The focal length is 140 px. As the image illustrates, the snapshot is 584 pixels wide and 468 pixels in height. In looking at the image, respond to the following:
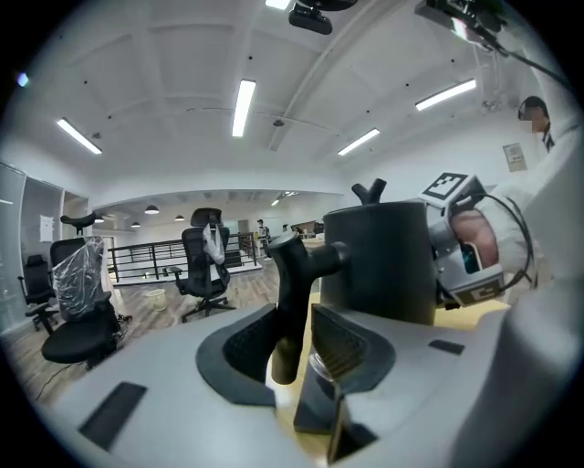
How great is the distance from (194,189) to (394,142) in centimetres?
565.8

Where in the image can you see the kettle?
(379, 260)

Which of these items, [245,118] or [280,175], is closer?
[245,118]

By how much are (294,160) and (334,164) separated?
166.6 cm

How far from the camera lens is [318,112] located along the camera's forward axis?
2.50 meters

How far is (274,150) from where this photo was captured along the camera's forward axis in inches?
147.93

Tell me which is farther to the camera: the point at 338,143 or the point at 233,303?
the point at 338,143

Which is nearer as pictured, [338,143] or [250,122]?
[250,122]

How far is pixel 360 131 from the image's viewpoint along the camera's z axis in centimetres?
294.8

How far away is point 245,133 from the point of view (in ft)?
9.93

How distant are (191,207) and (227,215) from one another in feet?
5.03

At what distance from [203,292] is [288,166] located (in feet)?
13.28

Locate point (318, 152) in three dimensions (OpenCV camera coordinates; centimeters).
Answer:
(79.7, -267.7, 402.1)

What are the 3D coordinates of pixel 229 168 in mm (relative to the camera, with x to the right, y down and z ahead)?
(-1728, -1796, 3319)

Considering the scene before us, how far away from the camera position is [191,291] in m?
1.08

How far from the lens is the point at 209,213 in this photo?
1.20m

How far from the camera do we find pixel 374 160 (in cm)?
375.6

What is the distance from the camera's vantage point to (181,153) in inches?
106.08
